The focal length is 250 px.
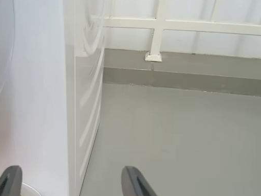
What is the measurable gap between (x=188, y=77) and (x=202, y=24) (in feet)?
0.840

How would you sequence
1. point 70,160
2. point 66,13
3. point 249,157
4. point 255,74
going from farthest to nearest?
point 255,74
point 249,157
point 70,160
point 66,13

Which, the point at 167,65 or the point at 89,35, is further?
the point at 167,65

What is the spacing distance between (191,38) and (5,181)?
1.513 meters

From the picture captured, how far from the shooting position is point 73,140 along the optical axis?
0.479 metres

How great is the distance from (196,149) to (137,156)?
214 millimetres

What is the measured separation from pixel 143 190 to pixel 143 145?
0.821 meters

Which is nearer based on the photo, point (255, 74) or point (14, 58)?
point (14, 58)

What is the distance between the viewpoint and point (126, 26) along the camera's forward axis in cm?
139.2

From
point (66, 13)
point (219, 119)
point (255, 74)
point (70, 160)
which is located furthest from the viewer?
point (255, 74)

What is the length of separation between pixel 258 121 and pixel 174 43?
61.3 centimetres

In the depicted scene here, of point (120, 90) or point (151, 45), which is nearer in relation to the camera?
point (120, 90)

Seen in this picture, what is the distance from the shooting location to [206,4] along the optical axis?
1.417 m

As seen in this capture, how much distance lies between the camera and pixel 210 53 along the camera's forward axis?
155.3 centimetres

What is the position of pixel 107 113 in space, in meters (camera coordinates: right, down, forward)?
(-0.097, 0.064, 1.076)

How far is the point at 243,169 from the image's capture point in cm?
86.0

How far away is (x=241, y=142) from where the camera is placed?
3.243 ft

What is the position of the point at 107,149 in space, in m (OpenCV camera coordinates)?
(-0.075, 0.172, 0.865)

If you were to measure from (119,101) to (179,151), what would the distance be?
39.3cm

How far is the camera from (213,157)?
892mm

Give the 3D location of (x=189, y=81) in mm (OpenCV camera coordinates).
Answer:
(262, -68, 1327)

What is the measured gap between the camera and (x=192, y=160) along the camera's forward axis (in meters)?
0.868

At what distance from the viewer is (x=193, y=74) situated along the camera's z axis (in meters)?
1.316
